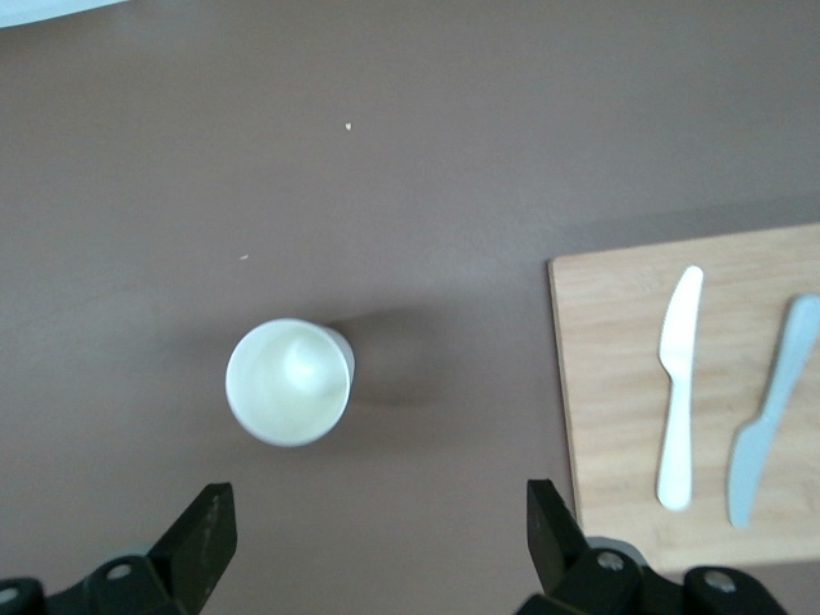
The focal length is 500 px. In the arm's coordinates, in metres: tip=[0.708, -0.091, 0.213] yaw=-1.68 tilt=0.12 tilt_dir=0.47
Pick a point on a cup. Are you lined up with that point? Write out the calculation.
Cup: at (288, 374)
Going straight down, the gripper lands at: (414, 383)
Offset right in the image ≈ -0.092 m
Offset up in the image ≈ 0.009 m
Image right, in the arm's axes = (cos(yaw), sin(yaw)) = (cos(-1.68), sin(-1.68)) = (-0.109, -0.994)
Image up, in the arm's axes = (-sin(yaw), cos(yaw)) = (0.994, -0.109)
Move = offset right × image right + offset up × image up = -0.092 × (-0.109, -0.994) + 0.009 × (0.994, -0.109) = (0.019, 0.090) m
Target = tip + move = (0.708, -0.091) + (0.019, 0.090) = (0.727, -0.001) m
Length of the move = √(0.019² + 0.090²) = 0.092 m
Lined up (within 0.02 m)? 0.092 ≥ 0.02, so no
